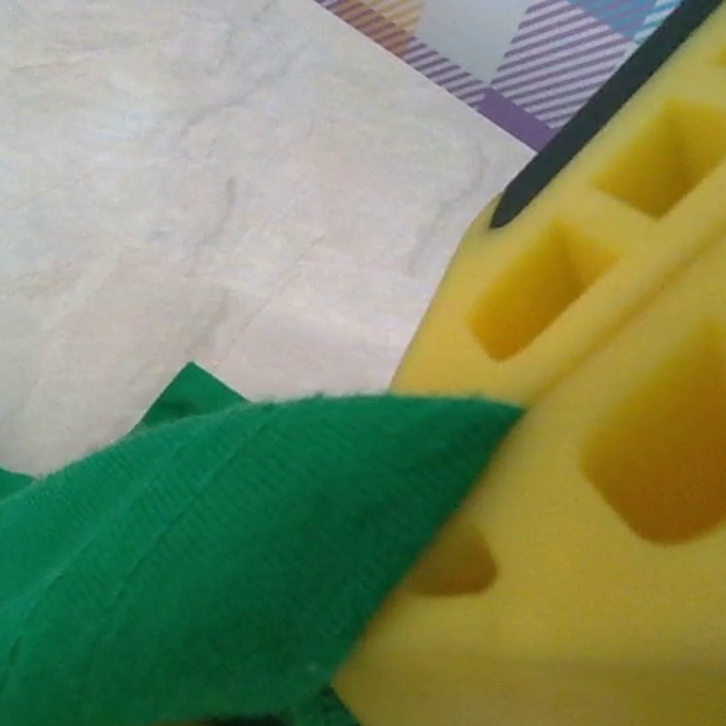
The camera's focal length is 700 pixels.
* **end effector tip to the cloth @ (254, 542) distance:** 52 mm
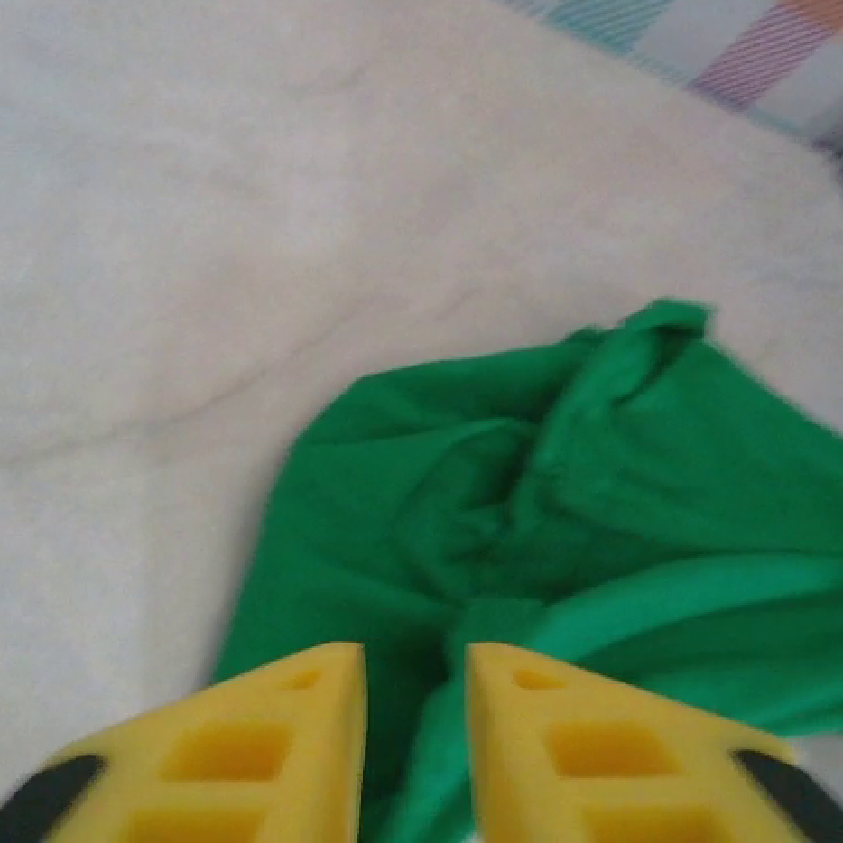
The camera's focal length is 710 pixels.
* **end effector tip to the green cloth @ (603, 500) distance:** 228 mm
